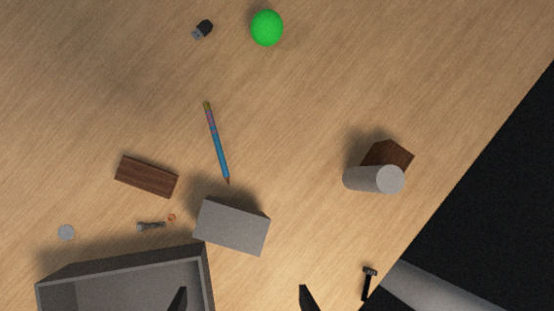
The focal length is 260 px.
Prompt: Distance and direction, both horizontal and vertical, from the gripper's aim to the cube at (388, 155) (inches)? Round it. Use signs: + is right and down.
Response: (7, -2)

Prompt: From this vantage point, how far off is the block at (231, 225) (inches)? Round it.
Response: 12

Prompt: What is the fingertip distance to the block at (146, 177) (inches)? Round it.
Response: 9

